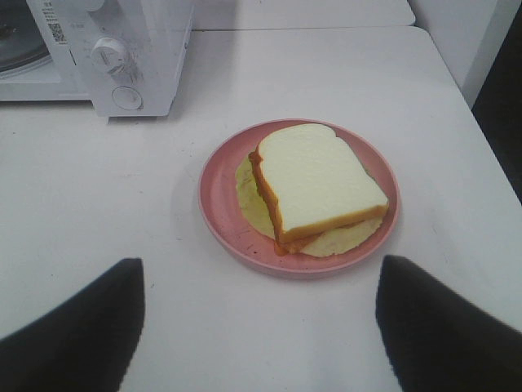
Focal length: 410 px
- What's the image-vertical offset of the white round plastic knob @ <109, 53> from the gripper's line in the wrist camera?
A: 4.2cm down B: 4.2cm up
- B
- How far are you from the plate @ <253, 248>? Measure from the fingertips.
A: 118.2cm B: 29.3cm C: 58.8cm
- B
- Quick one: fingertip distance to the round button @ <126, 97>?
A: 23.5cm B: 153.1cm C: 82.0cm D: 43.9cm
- D
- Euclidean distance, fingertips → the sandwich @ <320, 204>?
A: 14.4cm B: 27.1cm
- B
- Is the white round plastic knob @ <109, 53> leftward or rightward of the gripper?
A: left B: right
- A
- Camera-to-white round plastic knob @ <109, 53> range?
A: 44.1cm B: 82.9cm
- A
